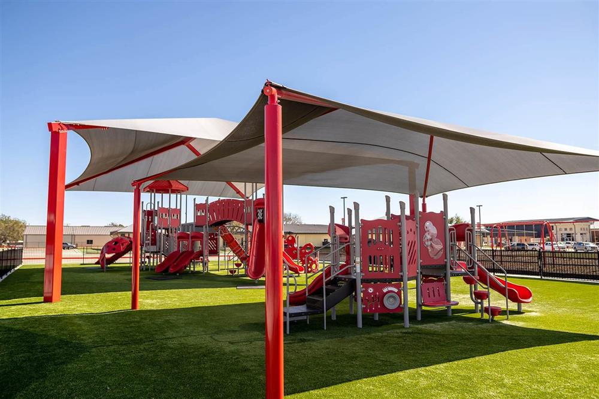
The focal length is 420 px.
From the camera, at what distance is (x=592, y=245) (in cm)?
4806

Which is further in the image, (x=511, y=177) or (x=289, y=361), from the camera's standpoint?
(x=511, y=177)

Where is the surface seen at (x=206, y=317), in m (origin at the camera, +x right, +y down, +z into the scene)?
(-1.90, 2.40, 8.58)

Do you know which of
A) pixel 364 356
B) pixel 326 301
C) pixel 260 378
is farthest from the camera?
pixel 326 301

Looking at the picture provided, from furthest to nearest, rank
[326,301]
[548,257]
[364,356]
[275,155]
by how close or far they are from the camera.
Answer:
[548,257]
[326,301]
[364,356]
[275,155]

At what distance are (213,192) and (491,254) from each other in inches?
684

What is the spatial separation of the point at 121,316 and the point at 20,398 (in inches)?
178

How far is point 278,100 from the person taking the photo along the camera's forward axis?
4840mm

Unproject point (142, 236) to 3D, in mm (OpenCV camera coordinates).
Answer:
(-8837, 2078, 23703)

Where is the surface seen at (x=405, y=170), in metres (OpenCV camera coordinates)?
(2.92, -0.80, 11.62)

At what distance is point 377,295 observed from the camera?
26.5 ft

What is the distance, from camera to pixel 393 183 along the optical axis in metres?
13.1

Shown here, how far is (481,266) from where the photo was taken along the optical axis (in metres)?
8.88

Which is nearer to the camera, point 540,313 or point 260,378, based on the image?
point 260,378

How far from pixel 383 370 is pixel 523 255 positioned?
16.5m

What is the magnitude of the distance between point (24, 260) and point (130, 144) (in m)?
25.0

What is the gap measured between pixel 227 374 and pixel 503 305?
8036 mm

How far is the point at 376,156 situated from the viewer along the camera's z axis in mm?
10047

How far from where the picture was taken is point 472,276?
8.90 metres

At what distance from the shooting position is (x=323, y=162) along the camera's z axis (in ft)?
33.1

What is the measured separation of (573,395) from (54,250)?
10.6 m

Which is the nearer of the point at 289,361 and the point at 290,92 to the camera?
the point at 290,92

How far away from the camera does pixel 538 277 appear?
1694 cm
